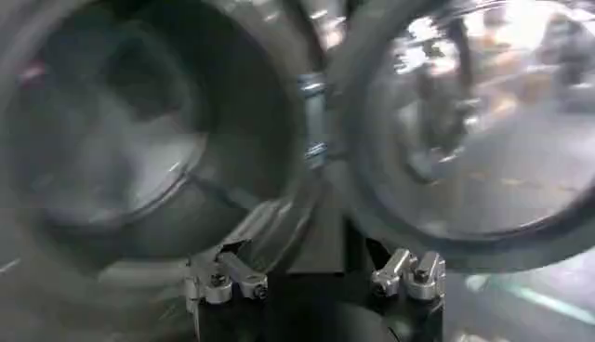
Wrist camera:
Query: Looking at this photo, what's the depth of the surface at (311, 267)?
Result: 27.4 inches, roughly.
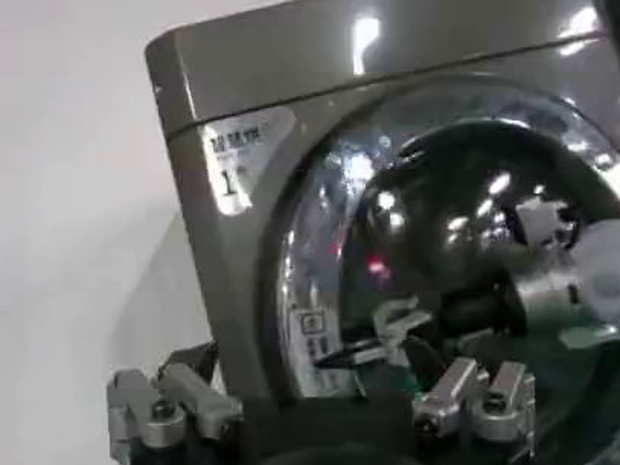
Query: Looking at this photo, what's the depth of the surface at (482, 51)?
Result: 28.3 inches, roughly.
